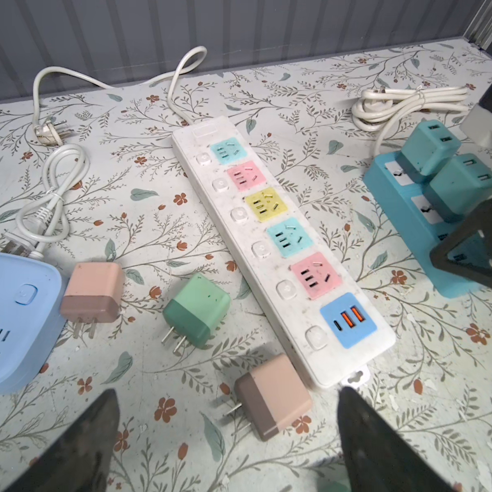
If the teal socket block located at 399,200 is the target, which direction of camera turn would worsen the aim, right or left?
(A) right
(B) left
B
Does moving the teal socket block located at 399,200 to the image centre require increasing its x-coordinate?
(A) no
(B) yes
A
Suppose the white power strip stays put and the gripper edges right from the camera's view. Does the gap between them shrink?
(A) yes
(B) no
A
